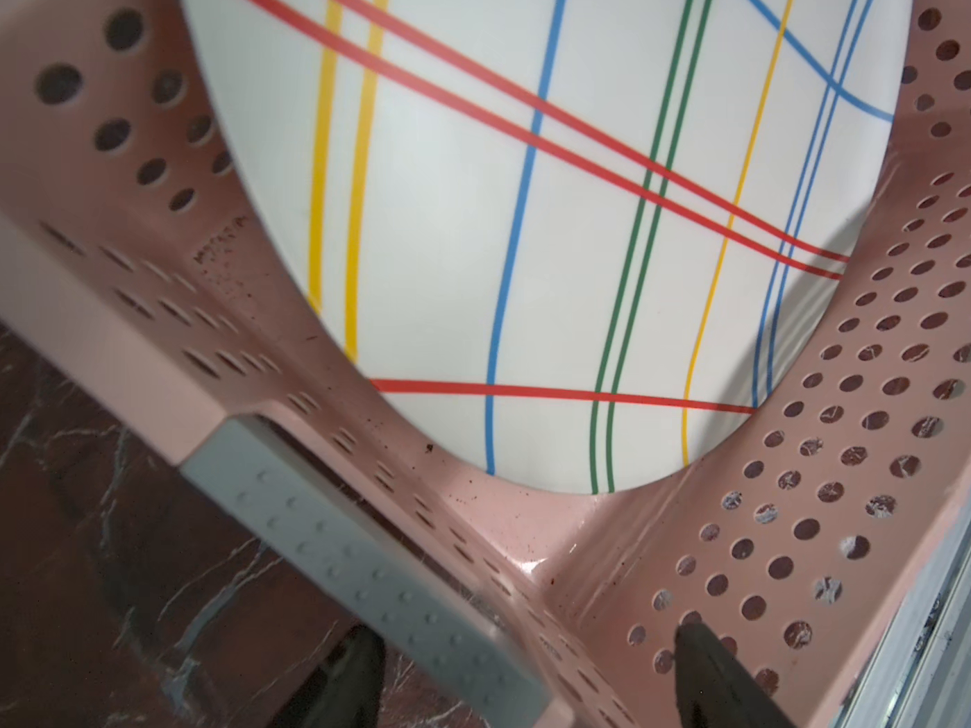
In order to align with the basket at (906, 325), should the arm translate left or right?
right

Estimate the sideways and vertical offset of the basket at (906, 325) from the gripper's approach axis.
0.142m to the right / 0.026m up

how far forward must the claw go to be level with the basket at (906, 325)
0.101m

